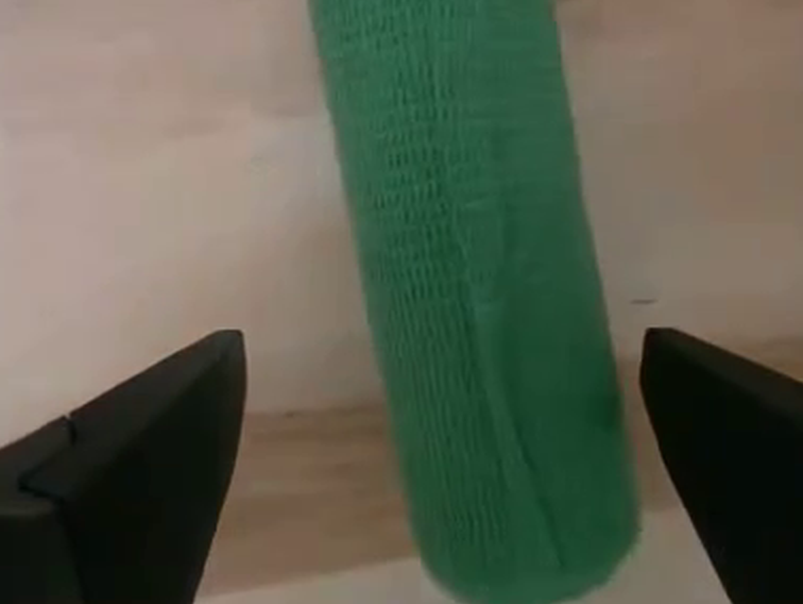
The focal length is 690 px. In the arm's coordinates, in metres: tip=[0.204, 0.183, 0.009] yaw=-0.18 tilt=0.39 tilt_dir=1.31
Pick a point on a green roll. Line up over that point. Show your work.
Green roll: pixel (476, 235)
Where the gripper would land: (454, 361)
Error right in the image ≈ 0.003 m
Error up in the image ≈ 0.020 m
Image right, in the arm's axes = (cos(yaw), sin(yaw)) = (cos(-0.18), sin(-0.18)) = (0.984, -0.179)
Image up, in the arm's axes = (-sin(yaw), cos(yaw)) = (0.179, 0.984)
Move = error right · image right + error up · image up = 0.003 · (0.984, -0.179) + 0.020 · (0.179, 0.984) = (0.007, 0.019) m
Goal = tip + move = (0.204, 0.183) + (0.007, 0.019) = (0.211, 0.202) m
Distance to move = √(0.007² + 0.019²) = 0.02025 m
Lined up before the move (within 0.02 m)? 0.02025 ≥ 0.02, so no
